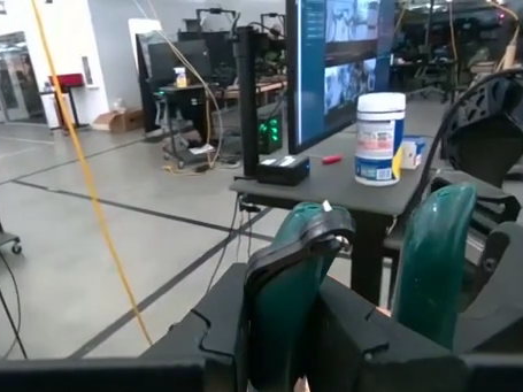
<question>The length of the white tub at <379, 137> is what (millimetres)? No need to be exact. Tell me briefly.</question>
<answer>Looks like 227 mm.</answer>
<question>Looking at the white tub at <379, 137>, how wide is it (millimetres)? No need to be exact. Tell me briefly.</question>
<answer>Roughly 111 mm.</answer>
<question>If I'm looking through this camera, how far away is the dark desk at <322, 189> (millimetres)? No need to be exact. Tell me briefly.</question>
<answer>Roughly 974 mm.</answer>
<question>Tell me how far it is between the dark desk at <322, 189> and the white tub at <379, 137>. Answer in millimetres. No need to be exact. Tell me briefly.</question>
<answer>Approximately 188 mm.</answer>
